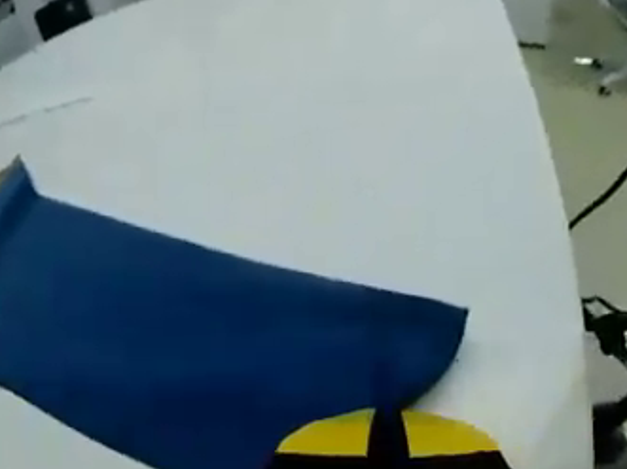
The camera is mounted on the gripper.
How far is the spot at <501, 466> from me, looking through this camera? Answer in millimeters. Somewhere near 70mm.
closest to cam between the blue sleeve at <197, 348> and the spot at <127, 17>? The blue sleeve at <197, 348> is in front.
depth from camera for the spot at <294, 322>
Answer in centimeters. Roughly 14.6cm.
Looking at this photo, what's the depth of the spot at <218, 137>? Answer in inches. 10.1in from the camera.
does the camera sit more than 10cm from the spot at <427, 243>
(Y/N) Y
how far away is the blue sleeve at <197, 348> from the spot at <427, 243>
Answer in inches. The distance is about 4.0in.
